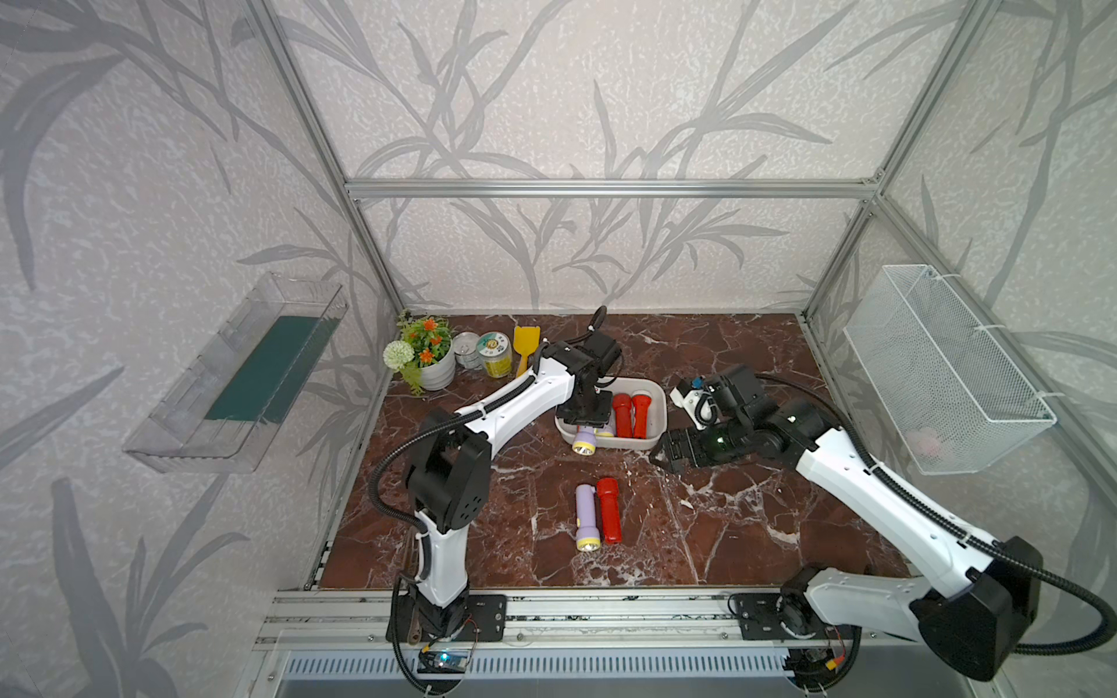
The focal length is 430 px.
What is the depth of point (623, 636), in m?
0.74
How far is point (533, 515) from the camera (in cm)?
87.5
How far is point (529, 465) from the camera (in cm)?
94.4
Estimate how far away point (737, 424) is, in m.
0.62
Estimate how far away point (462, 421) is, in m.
0.51
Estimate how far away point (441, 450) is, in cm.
55.4
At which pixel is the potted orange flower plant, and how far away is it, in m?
(424, 354), 0.969 m
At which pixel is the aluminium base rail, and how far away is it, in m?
(345, 619), 0.765 m
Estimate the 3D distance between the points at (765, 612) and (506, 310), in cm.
95.4
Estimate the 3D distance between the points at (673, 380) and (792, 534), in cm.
41.9
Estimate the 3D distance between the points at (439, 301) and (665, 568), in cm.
91.4
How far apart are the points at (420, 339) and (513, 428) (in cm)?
50.2
